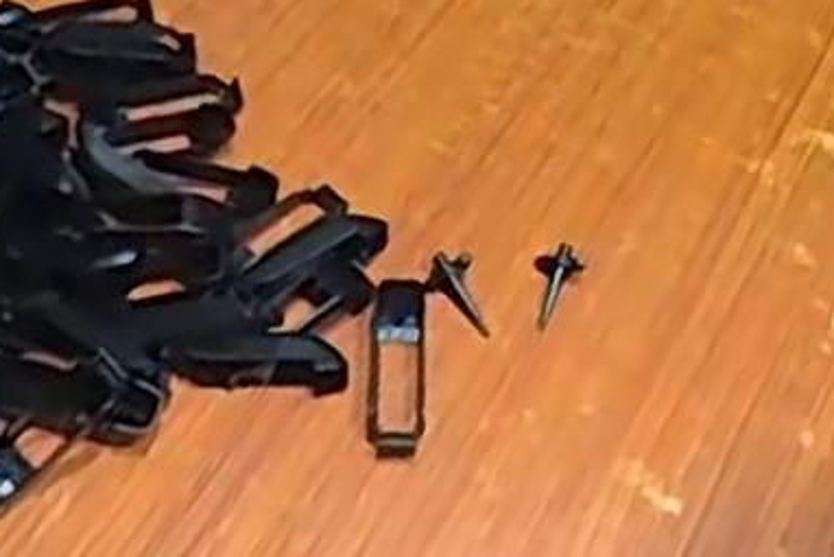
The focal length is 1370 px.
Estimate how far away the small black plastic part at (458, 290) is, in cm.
45.2
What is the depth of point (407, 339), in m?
0.43
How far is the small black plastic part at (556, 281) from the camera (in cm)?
45.7
